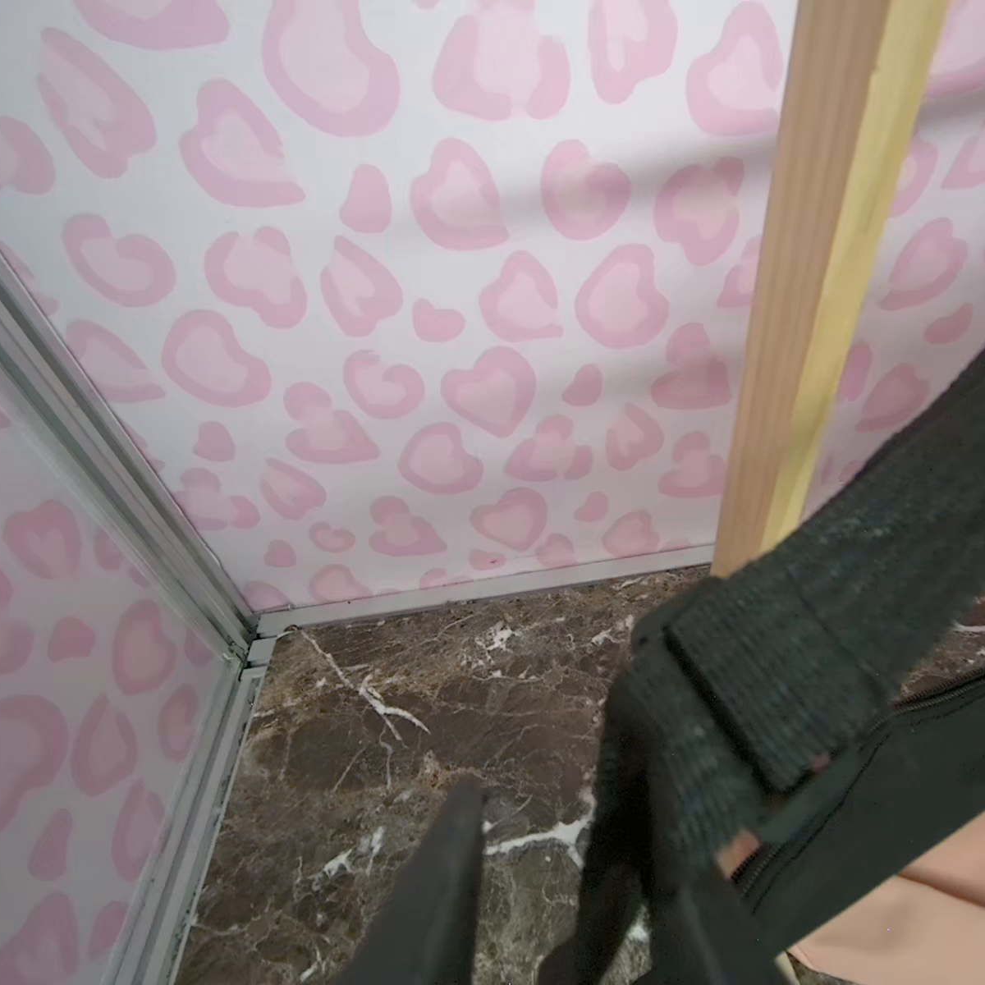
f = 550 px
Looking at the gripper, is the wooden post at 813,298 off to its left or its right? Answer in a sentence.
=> Aligning the TCP with the wooden post at 813,298 requires a shift to the right.
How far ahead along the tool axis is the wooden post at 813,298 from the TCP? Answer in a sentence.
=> Along the tool axis, the wooden post at 813,298 sits beyond the tool tip by 66 millimetres.
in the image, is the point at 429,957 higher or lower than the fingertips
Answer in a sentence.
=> The point at 429,957 is lower in the image.
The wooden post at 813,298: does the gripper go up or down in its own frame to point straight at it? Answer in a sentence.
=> In gripper coordinates, pointing straight at the wooden post at 813,298 requires the gripper to move up.
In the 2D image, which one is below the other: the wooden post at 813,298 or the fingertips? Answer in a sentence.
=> In the 2D image, the fingertips are below the wooden post at 813,298.
